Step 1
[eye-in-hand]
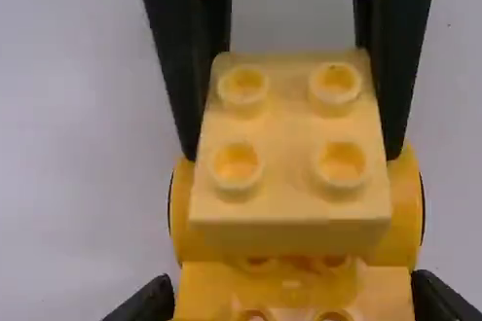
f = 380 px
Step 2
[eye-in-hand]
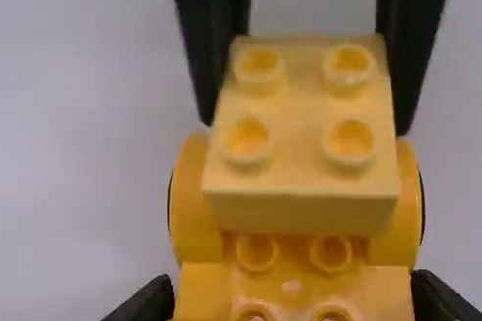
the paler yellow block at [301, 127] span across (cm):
3.4
